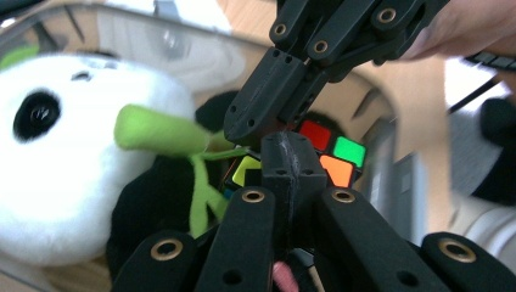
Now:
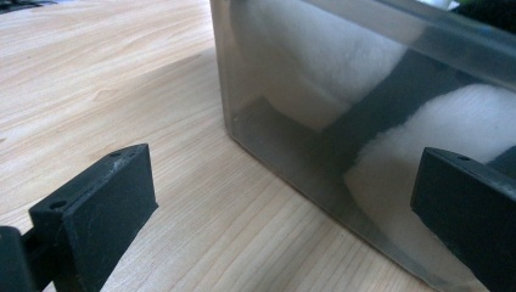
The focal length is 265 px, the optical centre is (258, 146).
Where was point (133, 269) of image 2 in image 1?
out of view
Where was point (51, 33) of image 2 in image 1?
out of view
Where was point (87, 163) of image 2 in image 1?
out of view
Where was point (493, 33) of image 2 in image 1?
moved
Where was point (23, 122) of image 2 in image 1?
out of view
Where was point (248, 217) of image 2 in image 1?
out of view
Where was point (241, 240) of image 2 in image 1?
out of view
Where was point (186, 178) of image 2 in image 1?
out of view
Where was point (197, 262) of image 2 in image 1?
out of view
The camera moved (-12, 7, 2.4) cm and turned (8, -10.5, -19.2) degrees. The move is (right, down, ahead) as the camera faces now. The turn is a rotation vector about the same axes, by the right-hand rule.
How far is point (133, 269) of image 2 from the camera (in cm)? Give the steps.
Same point in image 1: out of view, so can't triangulate
Depth ≈ 14.0 cm
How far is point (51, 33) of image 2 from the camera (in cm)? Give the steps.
Same point in image 1: out of view, so can't triangulate
Depth ≈ 27.6 cm
